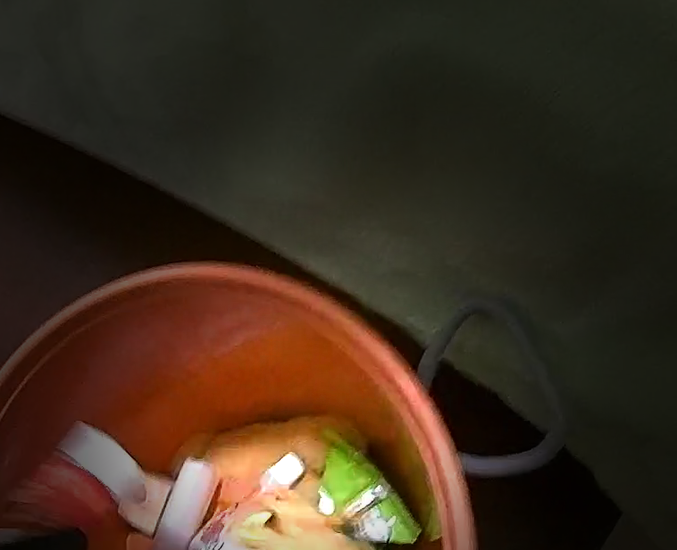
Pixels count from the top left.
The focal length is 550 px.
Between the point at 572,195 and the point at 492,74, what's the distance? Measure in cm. approx 2.7 centimetres
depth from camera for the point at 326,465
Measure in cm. It's roughly 28.8 centimetres from the lens.
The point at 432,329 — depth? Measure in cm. That's 20.1 centimetres.
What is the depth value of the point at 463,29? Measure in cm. That's 9.4 centimetres.
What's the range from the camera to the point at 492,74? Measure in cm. Roughly 9.6 centimetres.
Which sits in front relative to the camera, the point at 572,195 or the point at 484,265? The point at 572,195 sits closer.
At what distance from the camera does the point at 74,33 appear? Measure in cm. Maybe 19.6 centimetres.
